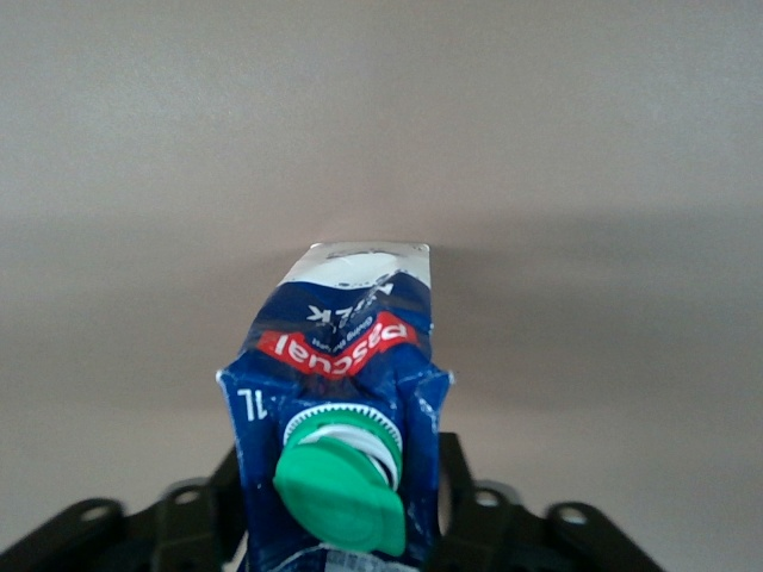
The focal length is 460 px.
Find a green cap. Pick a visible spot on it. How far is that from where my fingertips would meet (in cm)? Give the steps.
Where the fingertips would meet: at (354, 455), depth ~ 16.4 cm
Green cap: at (337, 493), depth ~ 10.6 cm
Forward = object depth - fingertip depth = 10.6 - 16.4 = -5.8 cm
Right of the fingertips ~ 0.0 cm
Down from the fingertips ~ -1.2 cm
Straight-line distance = sqrt(forward**2 + right**2 + down**2) = sqrt((-5.8)**2 + 0.0**2 + (-1.2)**2) = 5.9 cm
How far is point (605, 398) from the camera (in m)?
0.318
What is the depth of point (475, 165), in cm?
27.8
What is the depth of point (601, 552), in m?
0.093
